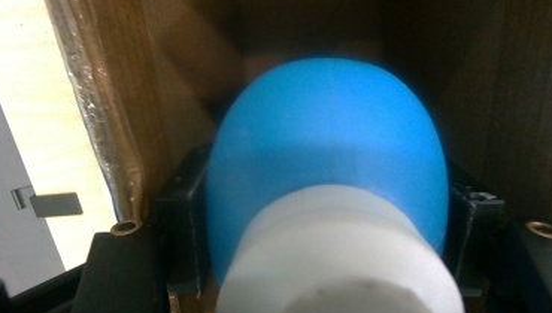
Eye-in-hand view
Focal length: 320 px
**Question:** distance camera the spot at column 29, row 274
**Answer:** 0.978 meters.

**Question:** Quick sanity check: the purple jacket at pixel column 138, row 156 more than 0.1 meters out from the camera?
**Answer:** Not in this picture.

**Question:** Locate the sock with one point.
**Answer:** No sock in view.

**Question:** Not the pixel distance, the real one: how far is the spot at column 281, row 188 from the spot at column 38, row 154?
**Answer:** 0.266 meters.

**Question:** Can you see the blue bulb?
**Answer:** Yes.

